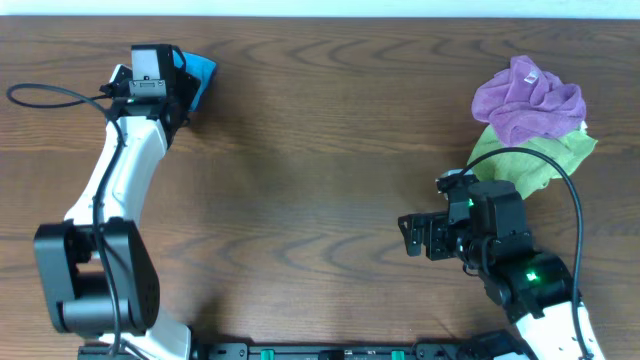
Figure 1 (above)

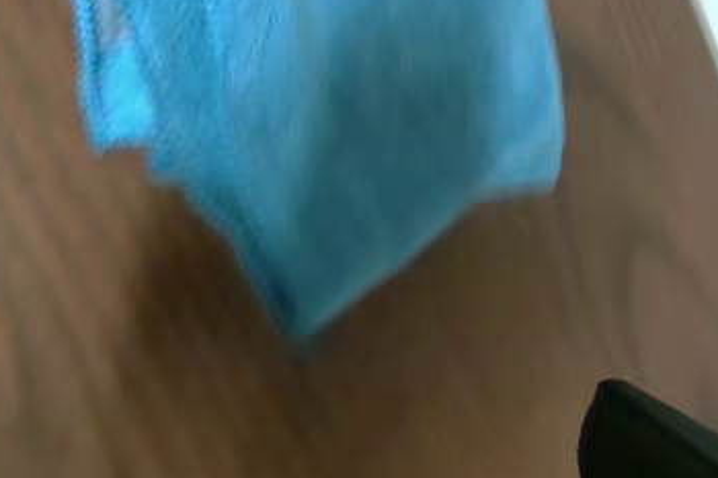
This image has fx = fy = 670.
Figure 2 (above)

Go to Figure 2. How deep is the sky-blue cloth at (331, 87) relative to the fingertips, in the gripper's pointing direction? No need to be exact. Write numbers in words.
one hundred twelve millimetres

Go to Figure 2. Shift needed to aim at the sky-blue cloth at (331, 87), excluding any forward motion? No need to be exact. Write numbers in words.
seventeen millimetres to the right, twelve millimetres up

